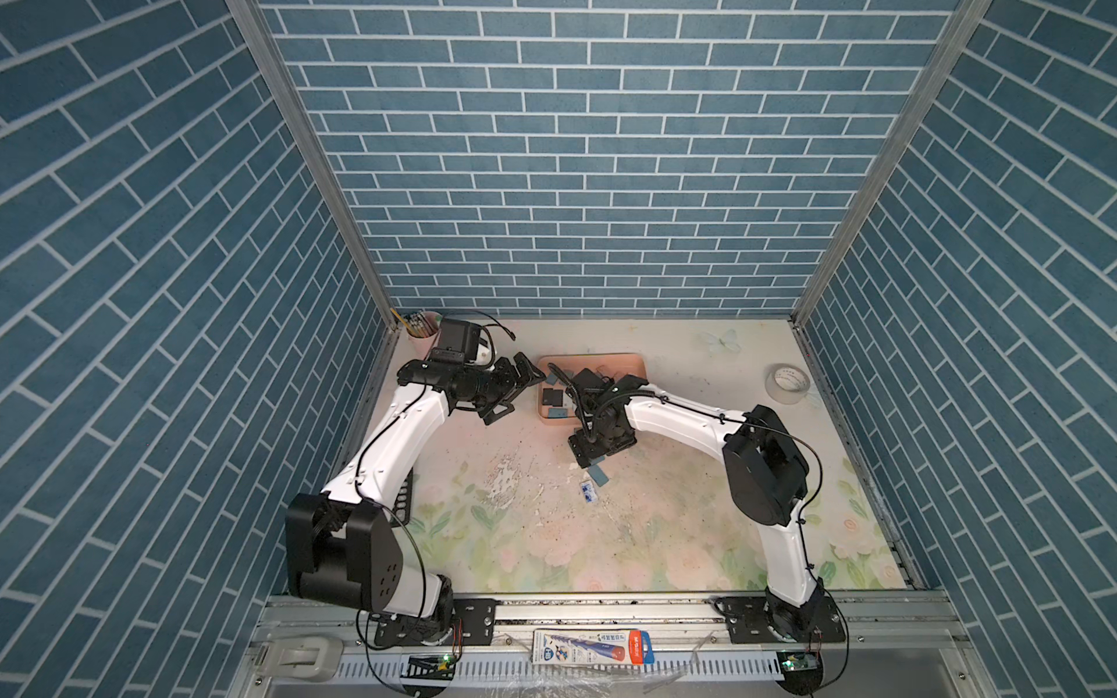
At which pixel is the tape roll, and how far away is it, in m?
(786, 383), 1.101 m
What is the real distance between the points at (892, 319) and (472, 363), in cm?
87.4
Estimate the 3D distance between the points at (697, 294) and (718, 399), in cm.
32.1
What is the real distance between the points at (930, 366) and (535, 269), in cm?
88.9
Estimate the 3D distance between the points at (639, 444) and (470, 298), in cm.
62.8
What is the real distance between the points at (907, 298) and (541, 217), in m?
0.801
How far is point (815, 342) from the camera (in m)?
1.213
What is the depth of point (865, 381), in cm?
100.0
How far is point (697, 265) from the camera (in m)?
1.125
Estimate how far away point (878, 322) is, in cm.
95.3
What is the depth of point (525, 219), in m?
1.037
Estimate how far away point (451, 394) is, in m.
0.597
